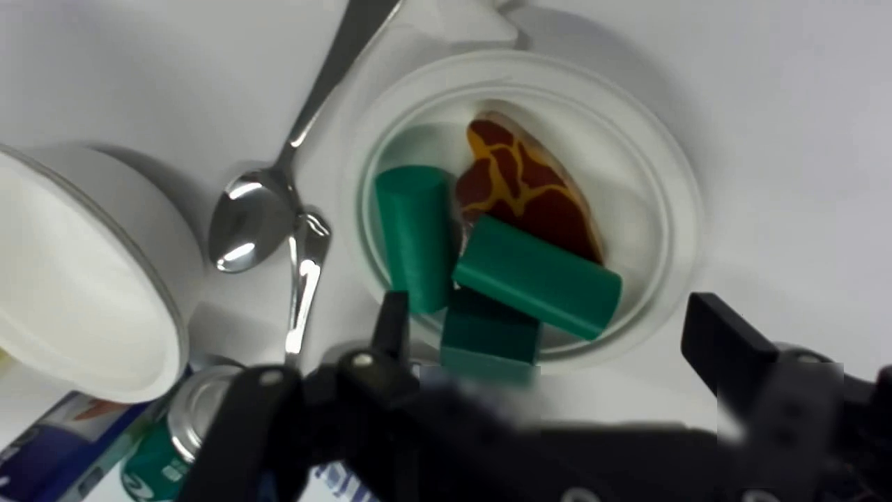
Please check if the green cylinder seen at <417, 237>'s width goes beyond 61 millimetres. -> No.
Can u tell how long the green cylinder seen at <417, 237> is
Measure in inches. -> About 2.6 inches.
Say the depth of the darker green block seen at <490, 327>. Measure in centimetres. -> About 22.3 centimetres.
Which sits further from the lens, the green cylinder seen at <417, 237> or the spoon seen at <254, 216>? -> The spoon.
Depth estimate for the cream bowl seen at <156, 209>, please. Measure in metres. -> About 0.260 metres.
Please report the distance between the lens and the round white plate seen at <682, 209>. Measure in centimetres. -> About 20.1 centimetres.
